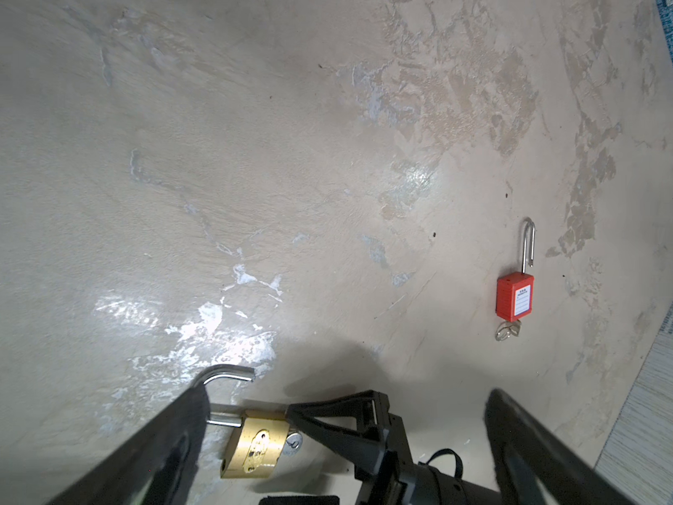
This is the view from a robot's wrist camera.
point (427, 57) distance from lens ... 23.0 cm
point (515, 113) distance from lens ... 28.5 cm
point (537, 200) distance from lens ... 33.1 cm
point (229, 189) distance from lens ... 19.2 cm
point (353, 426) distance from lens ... 27.1 cm
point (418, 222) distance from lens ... 26.4 cm
